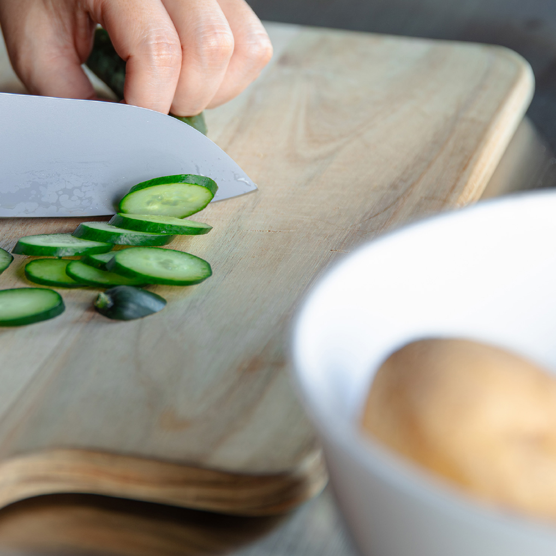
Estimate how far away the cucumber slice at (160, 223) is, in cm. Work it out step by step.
Opposite edges: (109, 221), (212, 228)
Physical size ≈ 3.7 cm
Size in pixels = √((212 - 109)² + (228 - 221)²) = 103 px
Focal length ≈ 2550 px
Depth = focal length × physical size / size in pixels = 2550 × 3.7 / 103 = 91.6 cm
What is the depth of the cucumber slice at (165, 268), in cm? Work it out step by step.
Opposite edges: (108, 261), (211, 270)
Physical size ≈ 3.7 cm
Size in pixels = √((211 - 108)² + (270 - 261)²) = 103 px
Depth = focal length × physical size / size in pixels = 2550 × 3.7 / 103 = 91.6 cm
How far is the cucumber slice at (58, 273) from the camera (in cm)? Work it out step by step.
Opposite edges: (28, 279), (85, 285)
Physical size ≈ 2.0 cm
Size in pixels = √((85 - 28)² + (285 - 279)²) = 57 px
Depth = focal length × physical size / size in pixels = 2550 × 2.0 / 57 = 89.5 cm
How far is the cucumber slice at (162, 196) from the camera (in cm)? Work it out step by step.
Opposite edges: (123, 196), (214, 196)
Physical size ≈ 3.3 cm
Size in pixels = 214 - 123 = 91 px
Depth = focal length × physical size / size in pixels = 2550 × 3.3 / 91 = 92.5 cm
